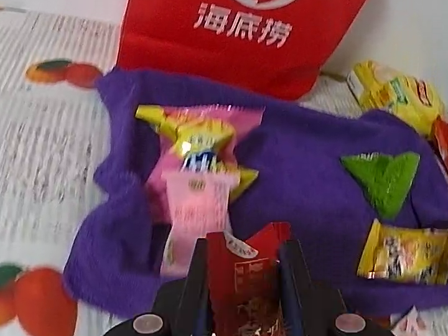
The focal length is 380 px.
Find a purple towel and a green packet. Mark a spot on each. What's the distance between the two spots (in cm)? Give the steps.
Purple towel: at (303, 151), depth ≈ 39.3 cm
Green packet: at (384, 176), depth ≈ 35.4 cm
Offset across the image ≈ 7.9 cm
Depth offset = 39.3 - 35.4 = 3.9 cm
Distance = √(offset across the image² + depth offset²) = √(7.9² + 3.9²) = 8.8 cm
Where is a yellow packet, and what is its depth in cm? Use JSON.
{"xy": [406, 254], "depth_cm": 29.7}
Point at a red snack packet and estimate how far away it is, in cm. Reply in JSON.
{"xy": [247, 319], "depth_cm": 10.3}
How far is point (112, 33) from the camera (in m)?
0.43
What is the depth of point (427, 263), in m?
0.29
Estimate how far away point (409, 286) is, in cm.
27.7
